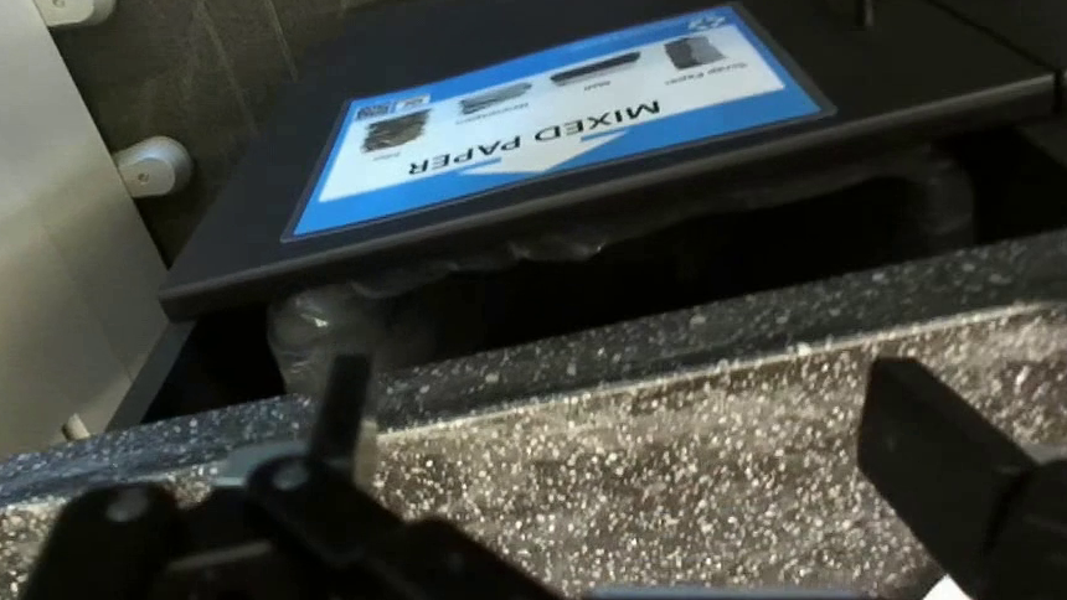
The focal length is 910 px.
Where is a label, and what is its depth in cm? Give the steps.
Location: (674, 82)
Opposite edges: (320, 167), (779, 58)
Apparent span = √((779 − 320)² + (167 − 58)²) = 472 px
Actual span ≈ 28.2 cm
Depth = focal length × actual span ÷ apparent span = 910 × 28.2 ÷ 472 = 54.4 cm
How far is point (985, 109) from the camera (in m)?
0.418
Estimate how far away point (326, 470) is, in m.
0.116
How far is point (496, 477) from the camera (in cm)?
30.5
